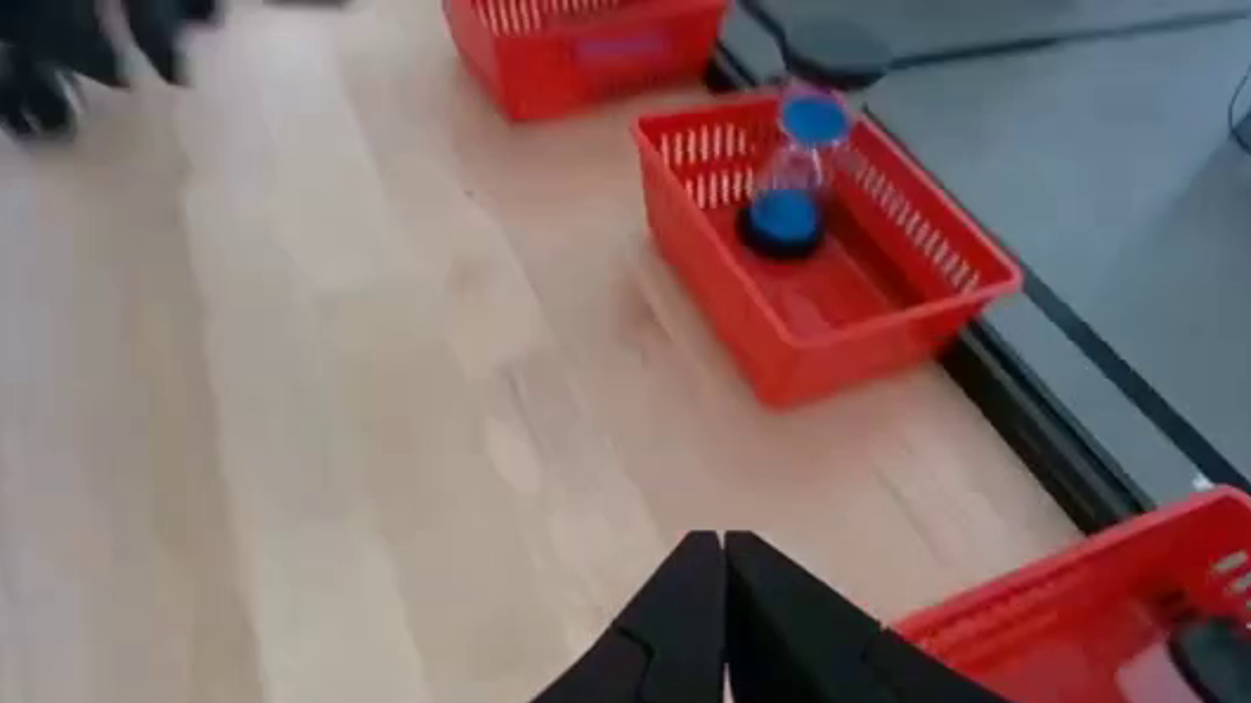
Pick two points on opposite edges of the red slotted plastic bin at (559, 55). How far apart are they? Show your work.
Real size ≈ 14.0 cm
Opposite edges: (467, 60), (708, 60)
Apparent size = 708 - 467 = 241 px
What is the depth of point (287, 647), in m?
0.245
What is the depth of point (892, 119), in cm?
193.2
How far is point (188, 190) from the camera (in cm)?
37.2
